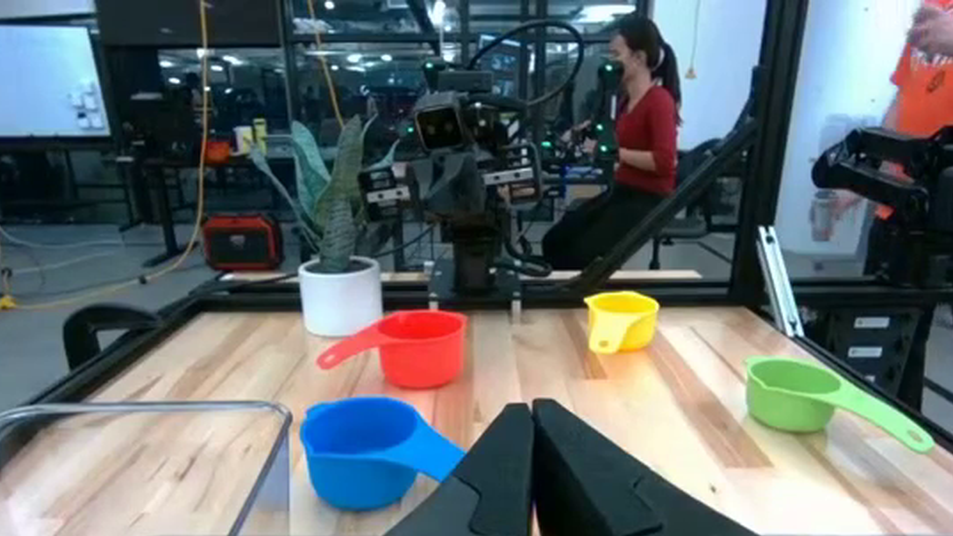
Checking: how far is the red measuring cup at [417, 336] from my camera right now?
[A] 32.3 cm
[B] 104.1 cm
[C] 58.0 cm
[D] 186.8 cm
C
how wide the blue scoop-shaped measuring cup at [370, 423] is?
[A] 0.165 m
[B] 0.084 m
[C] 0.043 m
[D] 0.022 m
B
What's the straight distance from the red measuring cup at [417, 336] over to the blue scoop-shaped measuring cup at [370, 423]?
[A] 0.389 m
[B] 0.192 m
B
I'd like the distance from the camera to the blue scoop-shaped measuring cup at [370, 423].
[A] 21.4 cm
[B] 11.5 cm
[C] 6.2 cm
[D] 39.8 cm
D
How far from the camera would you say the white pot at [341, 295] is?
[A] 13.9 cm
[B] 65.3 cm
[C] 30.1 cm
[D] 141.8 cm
B
